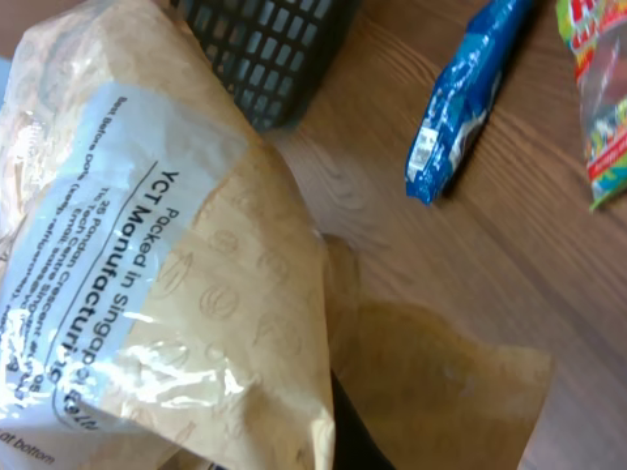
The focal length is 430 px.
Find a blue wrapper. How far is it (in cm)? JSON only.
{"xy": [459, 106], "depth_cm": 34.9}
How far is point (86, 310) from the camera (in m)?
0.07
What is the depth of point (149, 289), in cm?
6.7
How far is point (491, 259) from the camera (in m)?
0.34
